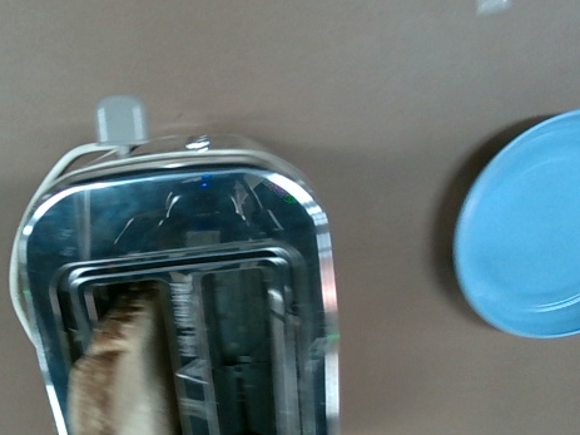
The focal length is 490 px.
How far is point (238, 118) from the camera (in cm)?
38.3
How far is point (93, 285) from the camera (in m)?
0.231
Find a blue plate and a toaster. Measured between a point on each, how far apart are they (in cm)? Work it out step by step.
Blue plate: at (540, 233), depth ≈ 41.9 cm
Toaster: at (203, 216), depth ≈ 22.3 cm
Difference across the image ≈ 28.3 cm
Depth difference = 41.9 - 22.3 = 19.6 cm
Total distance = sqrt(difference across the image^2 + depth difference^2) = sqrt(28.3^2 + 19.6^2) = 34.4 cm
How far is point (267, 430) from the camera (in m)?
0.276
